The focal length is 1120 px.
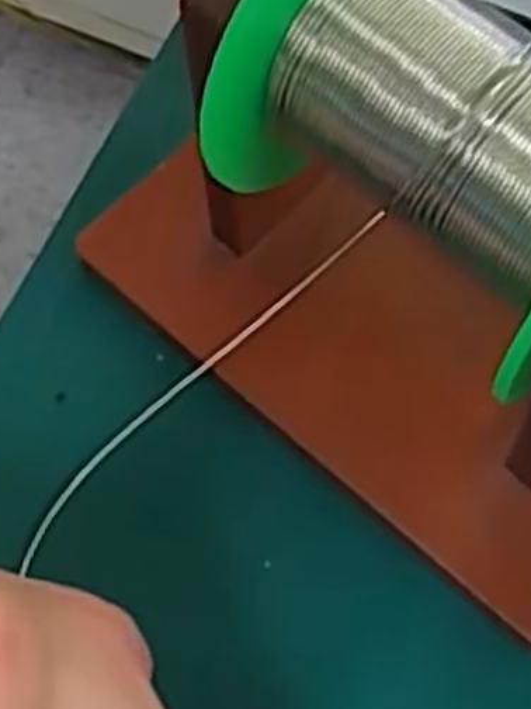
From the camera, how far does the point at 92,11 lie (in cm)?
107.4

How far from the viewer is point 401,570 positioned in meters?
0.235

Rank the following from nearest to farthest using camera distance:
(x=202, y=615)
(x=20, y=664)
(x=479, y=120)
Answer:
(x=20, y=664) < (x=479, y=120) < (x=202, y=615)

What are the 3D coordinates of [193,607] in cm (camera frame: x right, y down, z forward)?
(-1.5, 5.4, 24.1)

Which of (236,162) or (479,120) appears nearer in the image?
(479,120)

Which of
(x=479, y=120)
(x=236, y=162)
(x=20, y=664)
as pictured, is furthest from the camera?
(x=236, y=162)

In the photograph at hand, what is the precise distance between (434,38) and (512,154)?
0.085 ft

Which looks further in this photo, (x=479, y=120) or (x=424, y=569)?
(x=424, y=569)

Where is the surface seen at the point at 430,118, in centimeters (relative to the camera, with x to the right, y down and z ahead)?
(2.9, -4.1, 19.3)

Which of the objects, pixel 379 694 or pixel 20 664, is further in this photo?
pixel 379 694

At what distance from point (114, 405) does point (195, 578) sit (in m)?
0.044

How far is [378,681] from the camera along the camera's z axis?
23.0 cm

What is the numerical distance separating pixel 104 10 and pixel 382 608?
92.0cm

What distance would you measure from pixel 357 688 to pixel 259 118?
11.6 centimetres

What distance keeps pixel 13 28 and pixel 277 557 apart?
3.449 ft

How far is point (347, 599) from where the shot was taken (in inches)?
9.28

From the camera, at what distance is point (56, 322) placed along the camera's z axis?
265mm

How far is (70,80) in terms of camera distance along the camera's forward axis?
1188mm

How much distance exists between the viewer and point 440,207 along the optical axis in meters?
0.195

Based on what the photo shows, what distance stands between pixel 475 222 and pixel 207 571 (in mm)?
98

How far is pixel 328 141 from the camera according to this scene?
8.13 inches

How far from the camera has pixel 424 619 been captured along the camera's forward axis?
0.232 metres

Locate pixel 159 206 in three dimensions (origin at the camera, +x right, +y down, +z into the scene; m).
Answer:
(-0.024, -0.034, 0.265)
